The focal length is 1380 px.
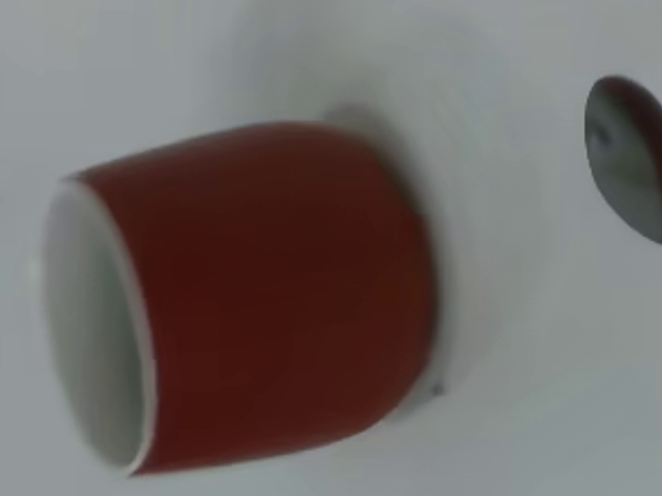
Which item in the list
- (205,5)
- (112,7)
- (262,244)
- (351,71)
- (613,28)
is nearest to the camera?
(613,28)

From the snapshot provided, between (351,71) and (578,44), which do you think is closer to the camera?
(578,44)

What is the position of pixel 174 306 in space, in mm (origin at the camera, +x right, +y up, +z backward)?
(-38, -14, -334)

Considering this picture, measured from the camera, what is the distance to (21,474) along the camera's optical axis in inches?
29.65

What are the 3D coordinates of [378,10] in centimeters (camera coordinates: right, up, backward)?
(1.3, 6.5, -38.4)

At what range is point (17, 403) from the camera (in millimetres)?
737

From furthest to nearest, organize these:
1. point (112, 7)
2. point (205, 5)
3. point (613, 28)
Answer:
point (112, 7) > point (205, 5) > point (613, 28)

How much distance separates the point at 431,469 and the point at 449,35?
12.6 cm

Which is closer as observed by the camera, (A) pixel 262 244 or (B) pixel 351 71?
(A) pixel 262 244

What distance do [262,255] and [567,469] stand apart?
94 millimetres

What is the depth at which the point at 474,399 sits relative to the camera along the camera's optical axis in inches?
14.73

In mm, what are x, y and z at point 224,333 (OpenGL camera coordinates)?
(-26, -21, -339)

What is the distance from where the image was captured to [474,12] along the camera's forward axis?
347 millimetres

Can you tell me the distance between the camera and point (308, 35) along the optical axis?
0.417 m

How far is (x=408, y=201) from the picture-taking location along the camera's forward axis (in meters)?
0.384

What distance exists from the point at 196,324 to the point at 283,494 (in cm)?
16.4

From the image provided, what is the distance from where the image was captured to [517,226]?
345mm

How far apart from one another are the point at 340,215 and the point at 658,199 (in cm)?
15.3

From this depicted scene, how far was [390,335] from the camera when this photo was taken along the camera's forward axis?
36.6cm

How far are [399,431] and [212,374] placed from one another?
3.54 inches

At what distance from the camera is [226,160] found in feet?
1.208

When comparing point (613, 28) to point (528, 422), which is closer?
point (613, 28)

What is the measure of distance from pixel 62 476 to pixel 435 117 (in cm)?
39.2
